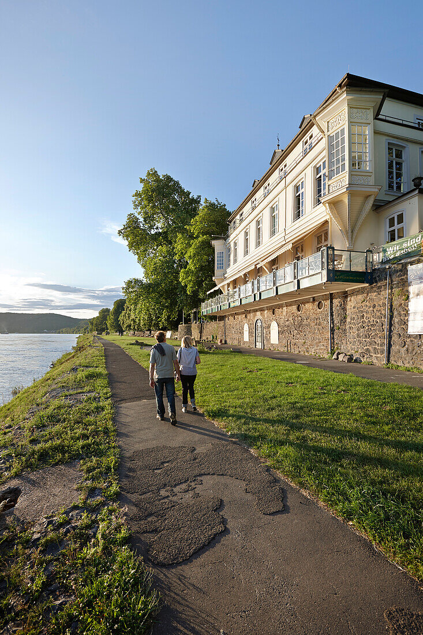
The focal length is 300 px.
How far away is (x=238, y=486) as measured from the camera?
11.8 ft

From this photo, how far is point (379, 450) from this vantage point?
4277 mm

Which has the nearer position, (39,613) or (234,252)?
(39,613)

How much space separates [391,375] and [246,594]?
32.5ft

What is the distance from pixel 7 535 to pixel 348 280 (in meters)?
13.8

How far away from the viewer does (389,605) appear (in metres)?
2.02

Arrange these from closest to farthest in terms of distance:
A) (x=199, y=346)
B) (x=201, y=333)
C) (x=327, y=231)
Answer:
(x=327, y=231) < (x=199, y=346) < (x=201, y=333)

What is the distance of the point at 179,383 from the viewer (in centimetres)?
1030

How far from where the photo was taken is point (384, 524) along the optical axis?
2.75 meters

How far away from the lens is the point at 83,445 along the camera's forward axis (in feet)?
16.5

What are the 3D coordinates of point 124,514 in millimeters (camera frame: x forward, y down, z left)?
(3086, 1990, 877)

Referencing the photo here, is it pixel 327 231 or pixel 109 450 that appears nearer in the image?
pixel 109 450

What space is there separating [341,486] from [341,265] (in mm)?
12329

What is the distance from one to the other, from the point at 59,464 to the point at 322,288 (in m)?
14.2

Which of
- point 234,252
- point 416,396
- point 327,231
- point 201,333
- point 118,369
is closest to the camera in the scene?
point 416,396

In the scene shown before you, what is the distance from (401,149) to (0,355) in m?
36.5

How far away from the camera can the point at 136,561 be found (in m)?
2.36

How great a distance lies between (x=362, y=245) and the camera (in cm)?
1566

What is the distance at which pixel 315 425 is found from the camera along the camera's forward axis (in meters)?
5.40

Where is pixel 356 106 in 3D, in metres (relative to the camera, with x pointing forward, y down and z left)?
(14.48, -10.03, -6.89)

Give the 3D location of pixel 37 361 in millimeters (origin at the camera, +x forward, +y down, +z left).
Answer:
(26516, 3842, 15117)

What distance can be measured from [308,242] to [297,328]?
5.55 metres

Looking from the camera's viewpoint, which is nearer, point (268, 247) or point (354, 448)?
point (354, 448)
